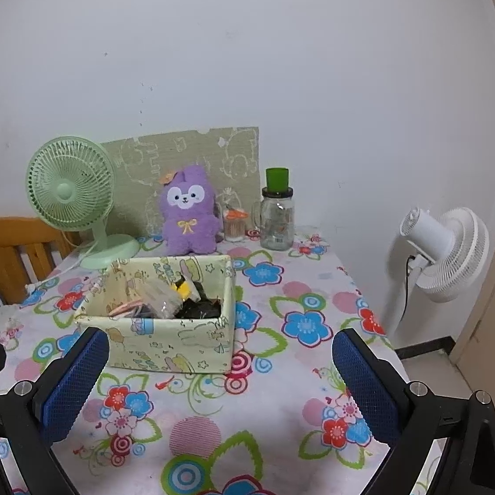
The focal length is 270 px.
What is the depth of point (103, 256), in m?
0.63
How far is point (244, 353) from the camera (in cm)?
36.2
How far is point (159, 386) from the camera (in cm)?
31.5
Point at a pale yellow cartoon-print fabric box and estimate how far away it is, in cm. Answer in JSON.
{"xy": [174, 346], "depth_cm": 30.4}
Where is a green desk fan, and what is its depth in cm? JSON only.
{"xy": [69, 173], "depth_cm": 47.3}
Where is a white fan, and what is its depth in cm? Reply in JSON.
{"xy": [452, 244], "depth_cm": 52.9}
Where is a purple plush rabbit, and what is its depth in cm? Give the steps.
Position in the image: (191, 224)
Edges: (161, 212), (213, 208)
Size in pixels = sqrt((213 - 161)**2 + (212 - 208)**2) = 52 px
Physical size ~ 12.7 cm
Depth = focal length * physical size / size in pixels = 270 * 12.7 / 52 = 65.9 cm
